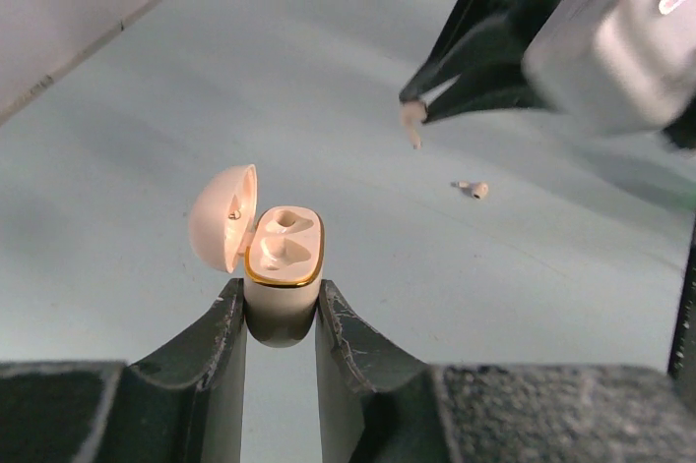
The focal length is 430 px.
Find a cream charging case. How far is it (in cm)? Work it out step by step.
Position in the image: (280, 243)
Edge pixels: (217, 176), (312, 315)
Apparent size = √((312 − 217)² + (315 − 176)²) = 168 px
Real size ≈ 5.1 cm
Depth = focal length × real size ÷ apparent size = 430 × 5.1 ÷ 168 = 13.1 cm
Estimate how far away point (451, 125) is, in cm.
50.0
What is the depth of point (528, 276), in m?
0.410
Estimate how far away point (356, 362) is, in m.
0.078
